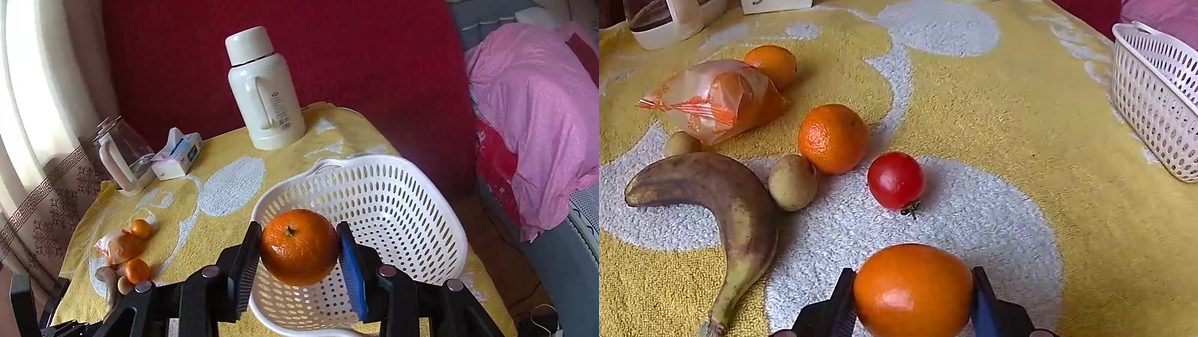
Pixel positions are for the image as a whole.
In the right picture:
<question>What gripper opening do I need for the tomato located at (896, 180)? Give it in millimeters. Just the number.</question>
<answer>29</answer>
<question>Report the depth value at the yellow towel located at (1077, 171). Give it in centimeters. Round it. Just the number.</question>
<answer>20</answer>
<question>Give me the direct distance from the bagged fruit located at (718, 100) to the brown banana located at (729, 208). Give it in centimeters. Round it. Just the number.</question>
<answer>6</answer>
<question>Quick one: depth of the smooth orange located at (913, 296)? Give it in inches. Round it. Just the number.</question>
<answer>4</answer>
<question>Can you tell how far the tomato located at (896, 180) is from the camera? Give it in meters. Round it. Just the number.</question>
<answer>0.16</answer>
